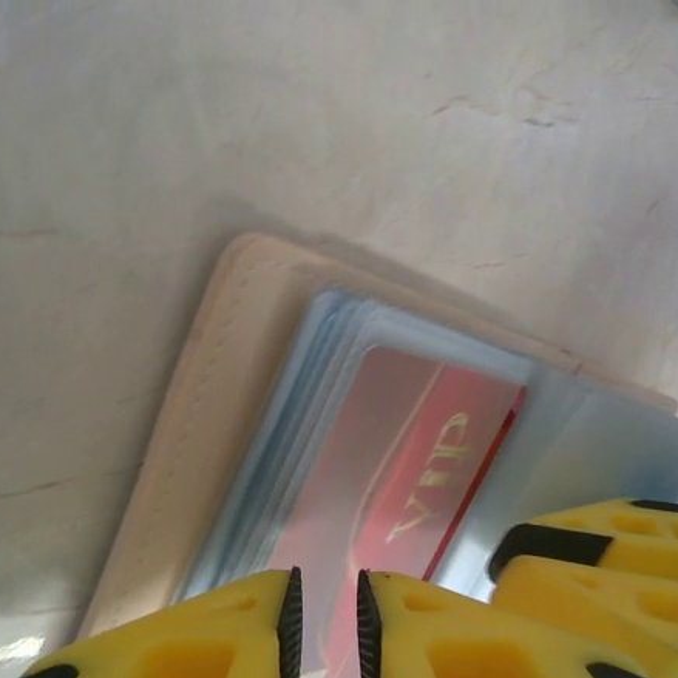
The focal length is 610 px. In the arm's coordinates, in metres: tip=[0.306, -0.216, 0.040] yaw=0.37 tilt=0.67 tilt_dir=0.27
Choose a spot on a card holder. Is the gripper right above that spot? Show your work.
Card holder: pixel (200, 419)
Going straight down, the gripper lands at: (275, 545)
Offset right in the picture ~ -0.007 m
Offset up in the picture ~ 0.025 m
Picture right, in the arm's axes = (cos(yaw), sin(yaw)) = (cos(0.37), sin(0.37)) = (0.932, 0.362)
Picture up, in the arm's axes = (-sin(yaw), cos(yaw)) = (-0.362, 0.932)
Move = offset right * picture right + offset up * picture up = -0.007 * (0.932, 0.362) + 0.025 * (-0.362, 0.932) = (-0.016, 0.021) m
Target = tip + move = (0.306, -0.216) + (-0.016, 0.021) = (0.290, -0.195) m
Distance to move = sqrt((-0.016)**2 + 0.021**2) = 0.026 m
Lined up (within 0.02 m)? 0.026 >= 0.02, so no
